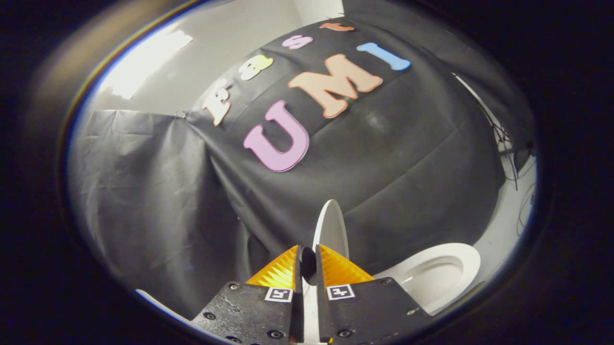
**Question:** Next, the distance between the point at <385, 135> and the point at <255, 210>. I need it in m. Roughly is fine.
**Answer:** About 0.67m apart.

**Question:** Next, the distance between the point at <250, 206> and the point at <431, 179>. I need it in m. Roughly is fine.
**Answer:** About 0.79m apart.

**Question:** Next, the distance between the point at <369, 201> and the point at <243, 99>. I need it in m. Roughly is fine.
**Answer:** About 0.90m apart.

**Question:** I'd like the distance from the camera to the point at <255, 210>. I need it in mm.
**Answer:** Around 670mm.

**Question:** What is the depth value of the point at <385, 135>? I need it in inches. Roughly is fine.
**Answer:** Approximately 21in.

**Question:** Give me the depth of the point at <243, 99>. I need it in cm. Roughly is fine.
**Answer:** About 74cm.

